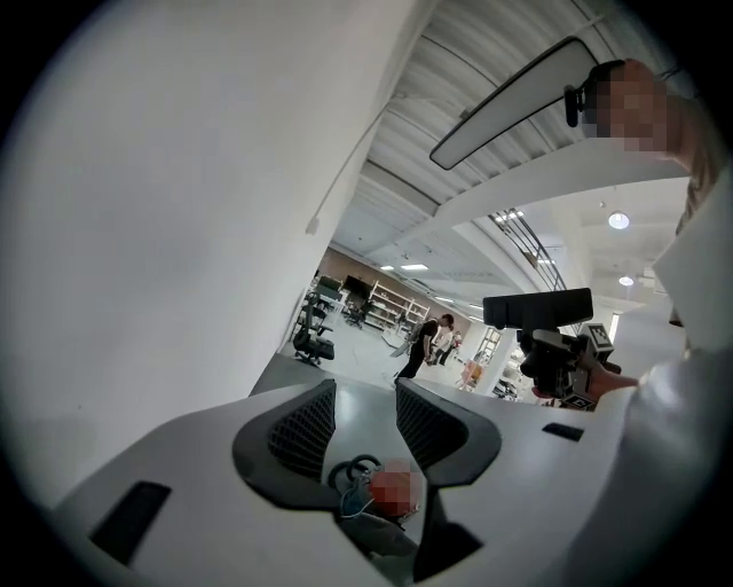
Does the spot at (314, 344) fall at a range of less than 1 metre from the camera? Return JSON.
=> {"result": false}
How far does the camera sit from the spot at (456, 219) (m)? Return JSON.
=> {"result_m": 1.86}
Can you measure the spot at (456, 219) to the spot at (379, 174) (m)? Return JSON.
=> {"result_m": 1.11}
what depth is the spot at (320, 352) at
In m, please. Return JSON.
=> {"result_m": 2.16}
